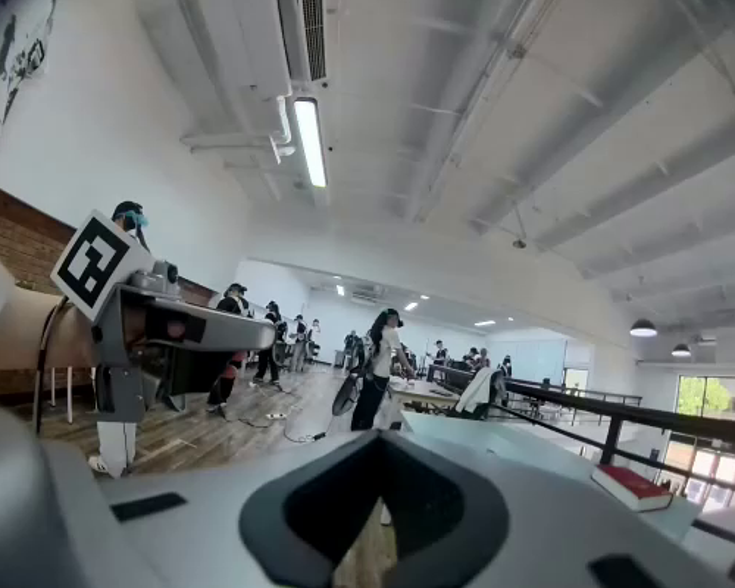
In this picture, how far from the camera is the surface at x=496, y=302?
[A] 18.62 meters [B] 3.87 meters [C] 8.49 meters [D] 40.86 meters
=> B
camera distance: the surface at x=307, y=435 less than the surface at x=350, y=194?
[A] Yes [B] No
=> A
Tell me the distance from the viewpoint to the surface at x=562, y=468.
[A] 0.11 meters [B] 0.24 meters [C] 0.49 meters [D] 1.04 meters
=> C
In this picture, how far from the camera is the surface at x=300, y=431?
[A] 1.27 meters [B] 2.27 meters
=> B
